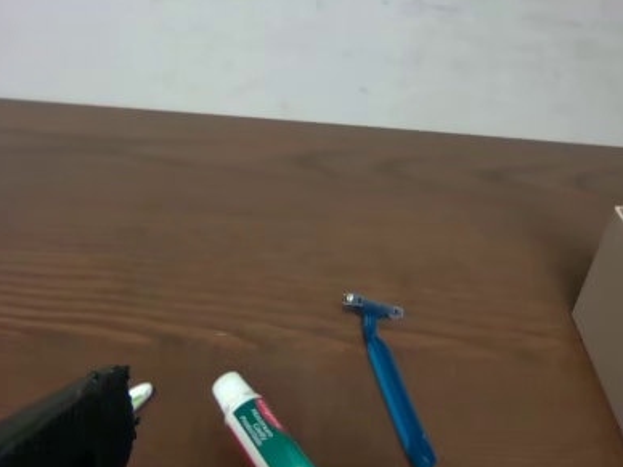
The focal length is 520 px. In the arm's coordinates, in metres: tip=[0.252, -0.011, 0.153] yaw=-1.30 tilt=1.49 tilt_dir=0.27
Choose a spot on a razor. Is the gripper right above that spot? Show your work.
Razor: pixel (389, 381)
Going straight down, the gripper lands: below the picture
Error right in the picture ≈ 0.030 m
Error up in the picture ≈ 0.142 m
Picture right, in the arm's axes = (cos(yaw), sin(yaw)) = (cos(-1.30), sin(-1.30)) = (0.267, -0.964)
Picture up, in the arm's axes = (-sin(yaw), cos(yaw)) = (0.964, 0.267)
Move = error right × picture right + error up × picture up = 0.030 × (0.267, -0.964) + 0.142 × (0.964, 0.267) = (0.145, 0.009) m
New position = tip + move = (0.252, -0.011) + (0.145, 0.009) = (0.397, -0.002) m
Distance to move = √(0.145² + 0.009²) = 0.145 m
Lined up (within 0.02 m)? 0.145 ≥ 0.02, so no
